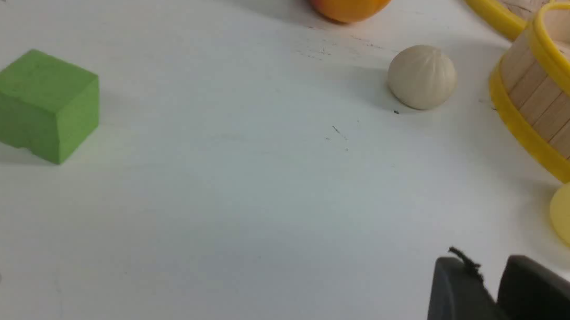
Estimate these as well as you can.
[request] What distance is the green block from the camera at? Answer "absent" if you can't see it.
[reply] 211 mm
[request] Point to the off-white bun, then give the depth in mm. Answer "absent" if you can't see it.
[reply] <422, 77>, 338 mm
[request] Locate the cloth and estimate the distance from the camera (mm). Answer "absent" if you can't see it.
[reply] absent
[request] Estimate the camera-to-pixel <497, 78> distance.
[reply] 411 mm
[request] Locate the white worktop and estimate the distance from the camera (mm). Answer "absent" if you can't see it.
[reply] <225, 214>, 240 mm
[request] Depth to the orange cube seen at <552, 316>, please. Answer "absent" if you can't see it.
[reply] absent
